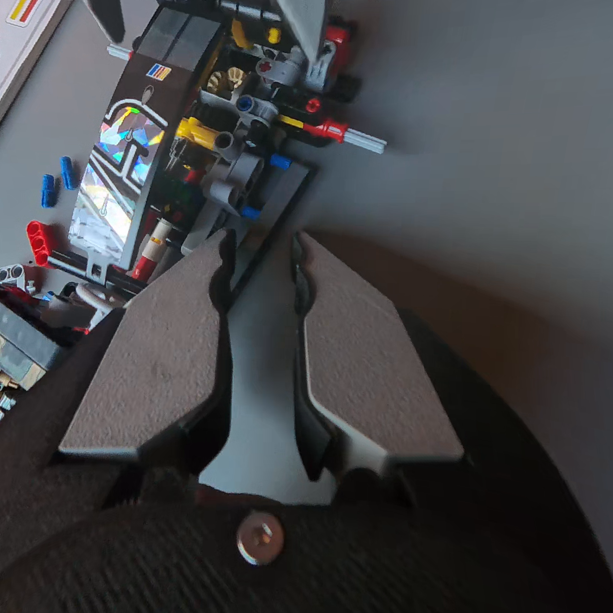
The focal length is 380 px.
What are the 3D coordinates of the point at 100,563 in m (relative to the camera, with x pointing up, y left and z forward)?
(-0.031, 0.026, 0.048)

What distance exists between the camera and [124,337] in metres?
0.083

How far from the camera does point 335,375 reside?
80mm

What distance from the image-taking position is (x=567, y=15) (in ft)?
0.492

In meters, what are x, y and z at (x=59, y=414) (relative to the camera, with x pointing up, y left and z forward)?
(-0.019, 0.045, 0.067)

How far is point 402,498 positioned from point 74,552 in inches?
1.85

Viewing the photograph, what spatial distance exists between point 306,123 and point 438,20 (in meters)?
0.077

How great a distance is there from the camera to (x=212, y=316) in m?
0.090

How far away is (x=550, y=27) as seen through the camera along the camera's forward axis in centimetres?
15.0

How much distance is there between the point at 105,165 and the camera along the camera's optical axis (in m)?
0.107

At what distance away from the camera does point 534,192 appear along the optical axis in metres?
0.145

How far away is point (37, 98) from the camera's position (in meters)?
0.177

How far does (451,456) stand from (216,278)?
0.067 m

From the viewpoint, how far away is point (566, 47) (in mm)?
149

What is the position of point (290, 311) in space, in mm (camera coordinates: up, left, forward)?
(-1, 8, 151)

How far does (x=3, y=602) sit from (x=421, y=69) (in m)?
0.191

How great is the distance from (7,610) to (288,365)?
10.9 centimetres
